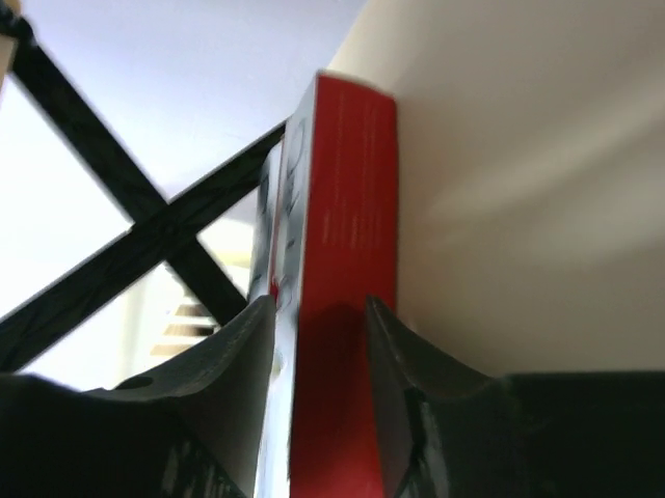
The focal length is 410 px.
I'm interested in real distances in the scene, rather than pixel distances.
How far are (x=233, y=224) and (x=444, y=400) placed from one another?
0.502 m

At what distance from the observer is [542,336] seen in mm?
96

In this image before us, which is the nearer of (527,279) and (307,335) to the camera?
(527,279)

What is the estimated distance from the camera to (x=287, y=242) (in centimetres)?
17.5

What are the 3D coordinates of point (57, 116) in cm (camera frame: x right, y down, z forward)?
(-16.8, -8.1, 24.3)

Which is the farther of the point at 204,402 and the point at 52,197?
the point at 52,197

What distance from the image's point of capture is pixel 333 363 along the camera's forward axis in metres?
0.148

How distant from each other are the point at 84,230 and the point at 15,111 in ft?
1.077

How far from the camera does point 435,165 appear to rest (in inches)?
5.77

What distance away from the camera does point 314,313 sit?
150 millimetres

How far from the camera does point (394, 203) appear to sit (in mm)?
170

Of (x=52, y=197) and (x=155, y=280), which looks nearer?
(x=155, y=280)

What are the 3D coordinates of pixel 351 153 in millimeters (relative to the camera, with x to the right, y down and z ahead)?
(7, -40, 167)

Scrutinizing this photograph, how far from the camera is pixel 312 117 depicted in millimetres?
166

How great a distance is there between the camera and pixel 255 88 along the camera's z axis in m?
0.369

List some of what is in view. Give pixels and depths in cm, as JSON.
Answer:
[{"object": "red carton", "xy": [348, 209], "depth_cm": 16.2}]

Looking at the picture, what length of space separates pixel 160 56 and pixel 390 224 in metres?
0.278

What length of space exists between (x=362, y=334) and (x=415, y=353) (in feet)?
0.213
